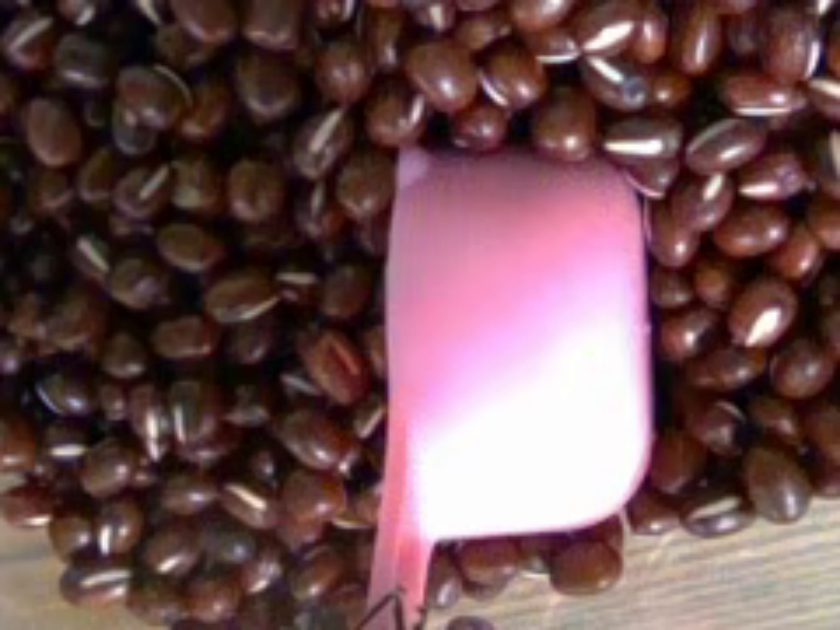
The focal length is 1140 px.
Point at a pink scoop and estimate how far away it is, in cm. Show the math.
Position in the image: (516, 239)
Edge pixels: (508, 535), (528, 154)
Span in pixels = √((528 - 508)² + (535 - 154)²) = 382 px
Real span ≈ 3.6 cm
Distance = focal length × real span / span in pixels = 1140 × 3.6 / 382 = 10.7 cm
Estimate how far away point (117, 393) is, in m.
0.123
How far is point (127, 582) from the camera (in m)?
0.130
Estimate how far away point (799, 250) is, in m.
0.111
